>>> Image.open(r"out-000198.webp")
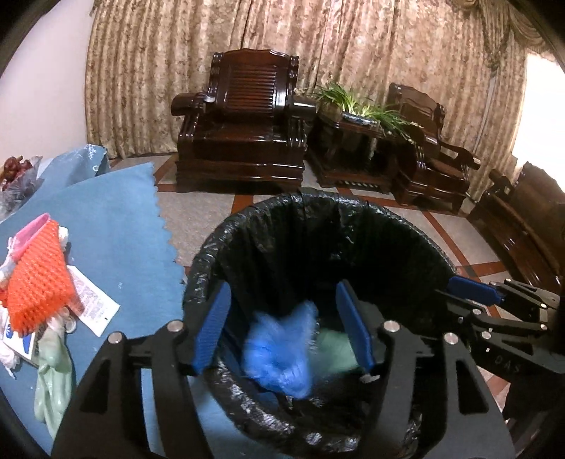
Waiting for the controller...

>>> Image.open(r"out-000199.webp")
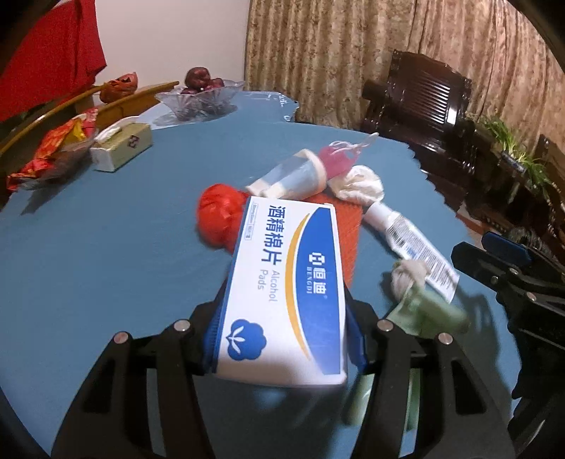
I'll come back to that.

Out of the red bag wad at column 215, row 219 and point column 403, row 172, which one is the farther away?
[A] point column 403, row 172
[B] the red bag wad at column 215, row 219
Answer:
[A]
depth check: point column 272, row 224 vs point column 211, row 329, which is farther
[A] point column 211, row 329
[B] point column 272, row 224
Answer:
[B]
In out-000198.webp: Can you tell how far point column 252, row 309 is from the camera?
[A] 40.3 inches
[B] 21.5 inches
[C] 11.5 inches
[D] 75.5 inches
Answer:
[C]
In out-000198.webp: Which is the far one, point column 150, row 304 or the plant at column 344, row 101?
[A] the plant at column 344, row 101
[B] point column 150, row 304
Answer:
[A]
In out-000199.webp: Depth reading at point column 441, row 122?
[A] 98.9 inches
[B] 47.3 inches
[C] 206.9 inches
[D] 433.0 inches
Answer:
[B]
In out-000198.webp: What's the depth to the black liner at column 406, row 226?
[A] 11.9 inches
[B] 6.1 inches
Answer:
[A]
